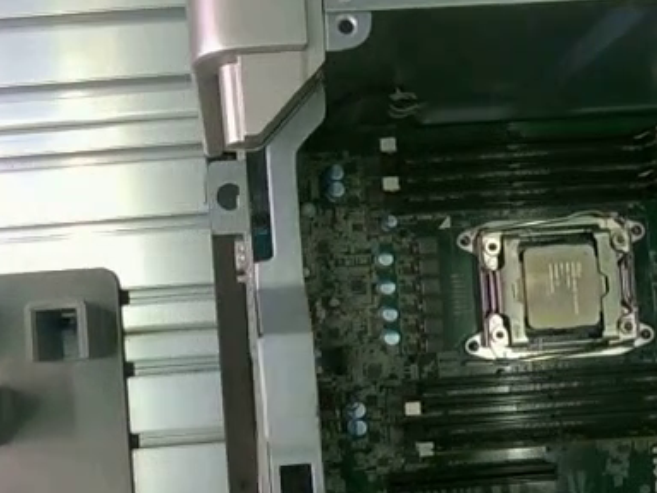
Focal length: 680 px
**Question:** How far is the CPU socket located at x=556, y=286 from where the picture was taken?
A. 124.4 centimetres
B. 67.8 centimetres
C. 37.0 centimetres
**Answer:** C

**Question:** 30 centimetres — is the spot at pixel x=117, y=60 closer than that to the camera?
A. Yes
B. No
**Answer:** B

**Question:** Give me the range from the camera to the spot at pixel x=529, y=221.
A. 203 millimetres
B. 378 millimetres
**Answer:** B

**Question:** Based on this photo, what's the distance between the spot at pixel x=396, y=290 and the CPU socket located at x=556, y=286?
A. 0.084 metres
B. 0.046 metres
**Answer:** A

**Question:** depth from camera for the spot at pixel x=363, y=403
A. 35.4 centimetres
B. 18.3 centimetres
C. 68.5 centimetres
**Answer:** A

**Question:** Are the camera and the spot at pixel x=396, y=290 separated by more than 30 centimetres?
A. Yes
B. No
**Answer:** A

